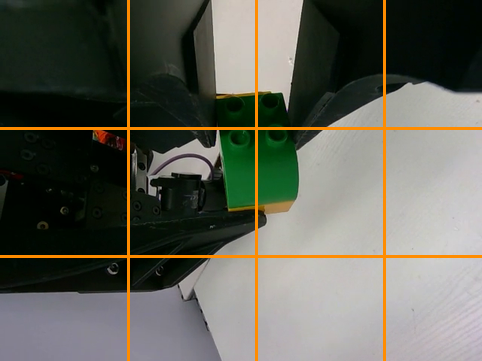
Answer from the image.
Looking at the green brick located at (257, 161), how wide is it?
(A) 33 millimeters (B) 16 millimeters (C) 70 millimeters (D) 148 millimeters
(A)
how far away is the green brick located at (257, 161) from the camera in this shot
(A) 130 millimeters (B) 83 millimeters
(A)
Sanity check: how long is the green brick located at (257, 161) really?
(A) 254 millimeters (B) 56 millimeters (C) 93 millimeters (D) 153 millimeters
(B)
